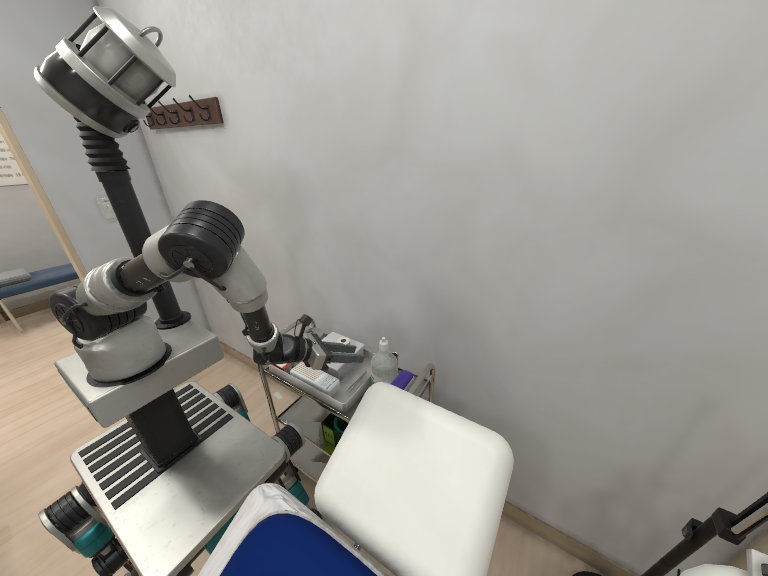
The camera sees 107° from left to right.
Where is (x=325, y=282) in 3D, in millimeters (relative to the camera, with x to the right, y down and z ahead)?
(-275, -26, 1341)

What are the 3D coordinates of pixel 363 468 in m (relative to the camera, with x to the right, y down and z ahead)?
(-0.036, 0.314, 0.497)

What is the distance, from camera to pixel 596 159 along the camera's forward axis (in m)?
0.659

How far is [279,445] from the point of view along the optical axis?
2.803 feet

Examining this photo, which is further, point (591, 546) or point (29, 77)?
point (29, 77)

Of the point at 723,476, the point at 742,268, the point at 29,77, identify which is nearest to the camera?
the point at 742,268

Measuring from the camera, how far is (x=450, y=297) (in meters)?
1.010

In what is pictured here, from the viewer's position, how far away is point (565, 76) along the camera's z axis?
2.076 ft

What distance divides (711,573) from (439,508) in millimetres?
533

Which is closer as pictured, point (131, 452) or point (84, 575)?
point (131, 452)

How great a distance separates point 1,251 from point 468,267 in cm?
430.4

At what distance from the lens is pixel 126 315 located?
0.608m

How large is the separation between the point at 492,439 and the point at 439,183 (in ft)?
2.287

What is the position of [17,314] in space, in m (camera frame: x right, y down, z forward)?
(-3.690, 0.267, 2.875)

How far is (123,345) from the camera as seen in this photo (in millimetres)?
611

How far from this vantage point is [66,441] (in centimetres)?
164.9

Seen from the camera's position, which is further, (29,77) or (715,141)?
(29,77)

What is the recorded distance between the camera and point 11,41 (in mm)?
1262

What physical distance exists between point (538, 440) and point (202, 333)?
117.5 cm

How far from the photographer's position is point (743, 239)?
23.04 inches

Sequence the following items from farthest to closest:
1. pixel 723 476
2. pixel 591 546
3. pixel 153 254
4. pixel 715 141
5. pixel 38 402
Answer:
pixel 38 402 > pixel 591 546 > pixel 723 476 > pixel 715 141 > pixel 153 254

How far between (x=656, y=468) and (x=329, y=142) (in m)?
1.482

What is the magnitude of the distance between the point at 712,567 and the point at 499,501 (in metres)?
0.460
